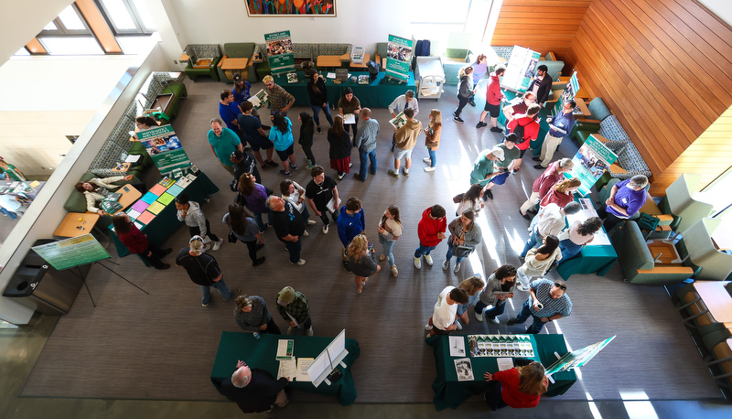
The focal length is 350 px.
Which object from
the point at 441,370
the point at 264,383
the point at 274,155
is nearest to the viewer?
the point at 264,383

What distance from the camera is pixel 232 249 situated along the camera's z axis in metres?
5.91

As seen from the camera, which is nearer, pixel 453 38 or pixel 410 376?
pixel 410 376

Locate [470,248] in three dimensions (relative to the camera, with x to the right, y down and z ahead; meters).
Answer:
(1.50, 0.56, 4.96)

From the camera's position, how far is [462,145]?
303 inches

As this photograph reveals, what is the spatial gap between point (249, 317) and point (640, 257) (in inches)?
223

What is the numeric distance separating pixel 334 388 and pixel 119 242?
13.6ft

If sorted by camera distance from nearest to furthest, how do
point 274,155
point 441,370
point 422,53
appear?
point 441,370
point 274,155
point 422,53

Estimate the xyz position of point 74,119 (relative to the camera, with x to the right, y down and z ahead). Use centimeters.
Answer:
(-790, -244, 940)

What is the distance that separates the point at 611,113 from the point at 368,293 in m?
6.45

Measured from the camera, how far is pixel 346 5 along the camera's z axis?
8648mm

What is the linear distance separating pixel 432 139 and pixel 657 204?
4211 mm

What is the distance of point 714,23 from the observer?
520 cm

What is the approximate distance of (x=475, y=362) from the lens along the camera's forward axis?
4.08 meters

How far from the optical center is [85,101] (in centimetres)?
927

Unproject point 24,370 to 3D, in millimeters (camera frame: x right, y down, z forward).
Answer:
(-4648, 2184, 4715)

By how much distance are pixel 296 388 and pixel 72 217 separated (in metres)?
4.81

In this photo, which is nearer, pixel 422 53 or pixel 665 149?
pixel 665 149

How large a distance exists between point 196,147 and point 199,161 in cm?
52

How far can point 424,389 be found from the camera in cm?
445

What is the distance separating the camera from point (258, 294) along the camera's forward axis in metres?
5.36

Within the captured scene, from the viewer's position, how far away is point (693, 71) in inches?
219

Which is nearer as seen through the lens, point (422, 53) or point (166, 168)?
point (166, 168)
